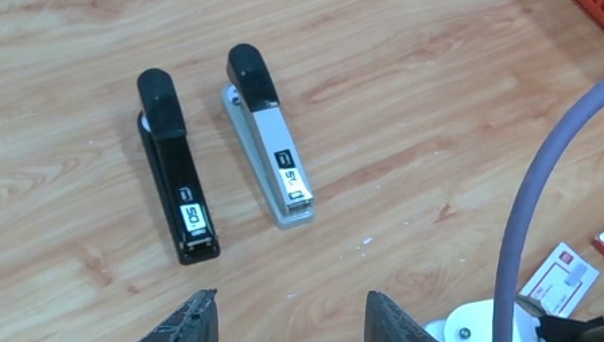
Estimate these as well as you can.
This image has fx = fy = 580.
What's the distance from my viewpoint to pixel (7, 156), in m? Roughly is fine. About 0.47 metres.
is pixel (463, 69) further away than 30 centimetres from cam Yes.
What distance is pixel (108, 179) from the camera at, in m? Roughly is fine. About 0.47 metres.
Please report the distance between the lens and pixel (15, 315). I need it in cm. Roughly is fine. About 40 centimetres.
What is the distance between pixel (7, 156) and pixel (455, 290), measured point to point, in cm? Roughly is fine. About 38 centimetres.
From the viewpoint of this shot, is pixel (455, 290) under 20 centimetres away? No.
